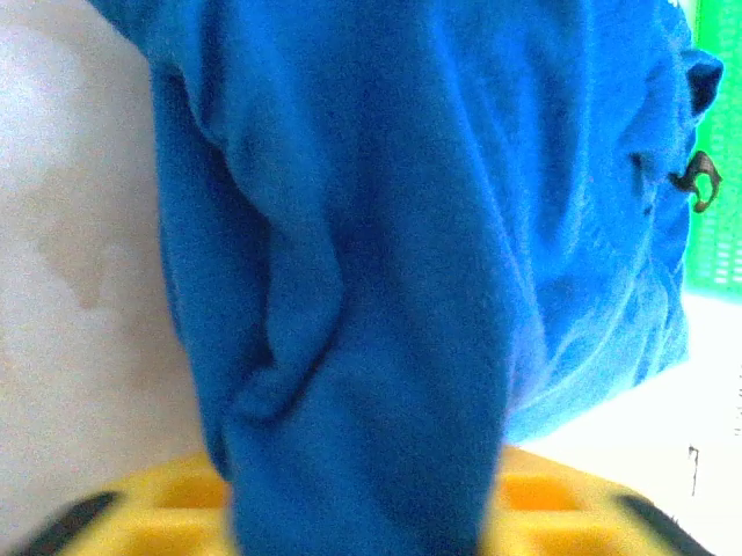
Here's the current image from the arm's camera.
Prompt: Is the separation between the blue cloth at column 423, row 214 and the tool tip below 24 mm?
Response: no

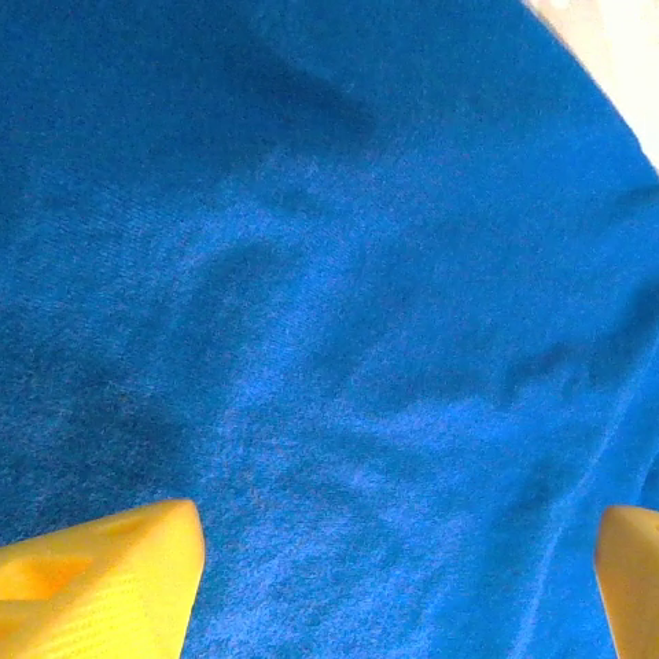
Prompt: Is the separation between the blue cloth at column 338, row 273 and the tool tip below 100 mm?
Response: yes

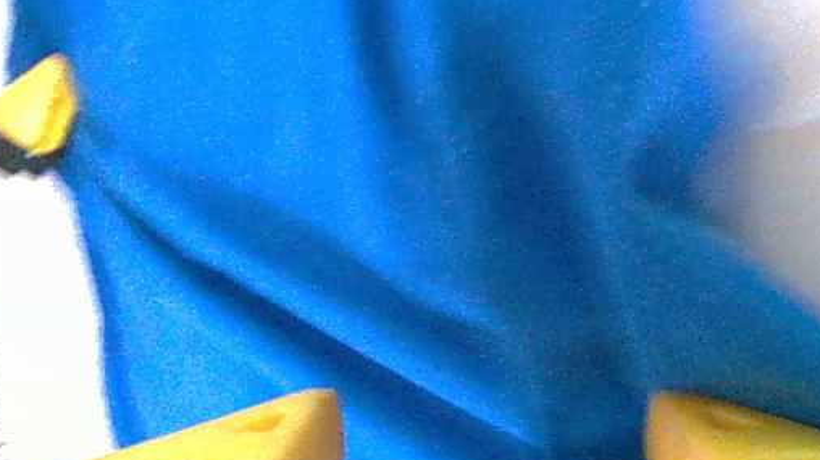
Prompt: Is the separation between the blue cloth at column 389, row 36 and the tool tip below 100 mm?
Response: yes

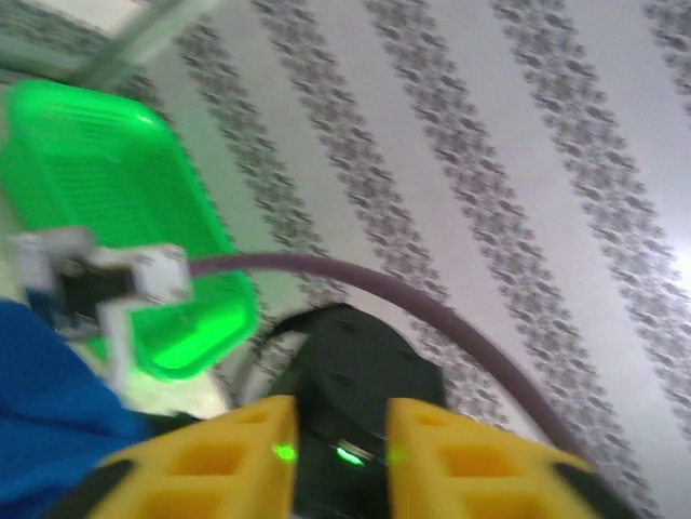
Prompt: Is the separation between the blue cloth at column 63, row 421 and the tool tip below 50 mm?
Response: no

